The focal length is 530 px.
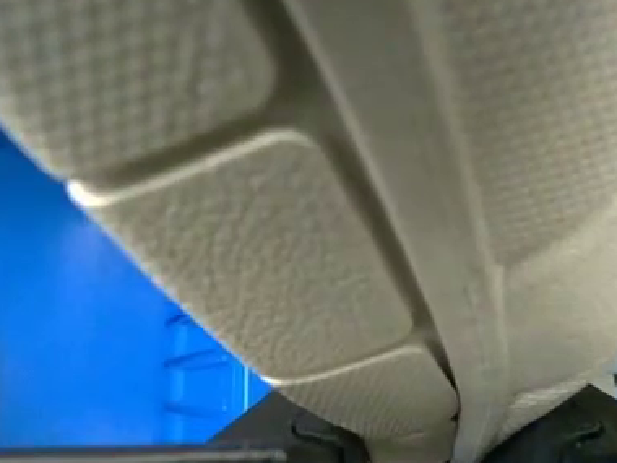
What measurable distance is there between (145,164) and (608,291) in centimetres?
5.6

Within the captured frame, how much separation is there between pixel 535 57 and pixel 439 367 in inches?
1.54

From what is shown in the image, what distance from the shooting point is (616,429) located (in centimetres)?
5.7

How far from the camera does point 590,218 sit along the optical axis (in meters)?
0.055

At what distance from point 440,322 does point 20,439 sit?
345 mm

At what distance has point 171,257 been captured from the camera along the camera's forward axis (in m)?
0.059

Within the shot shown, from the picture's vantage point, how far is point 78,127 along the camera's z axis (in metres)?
0.051

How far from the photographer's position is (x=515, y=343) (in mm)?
63

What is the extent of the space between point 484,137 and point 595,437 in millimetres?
37

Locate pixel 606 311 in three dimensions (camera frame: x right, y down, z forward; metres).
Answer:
(0.039, 0.010, 0.063)

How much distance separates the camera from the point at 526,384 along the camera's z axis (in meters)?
0.066

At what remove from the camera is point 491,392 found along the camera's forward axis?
0.217 ft

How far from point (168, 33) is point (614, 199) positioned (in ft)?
0.157

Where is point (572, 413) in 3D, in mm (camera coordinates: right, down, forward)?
(33, 23, 62)

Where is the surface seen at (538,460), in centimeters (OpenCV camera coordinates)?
(2.7, 2.7, 5.8)

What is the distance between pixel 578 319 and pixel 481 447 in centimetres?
2.5

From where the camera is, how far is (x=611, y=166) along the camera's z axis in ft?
0.172

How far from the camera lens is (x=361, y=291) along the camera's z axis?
0.195 ft
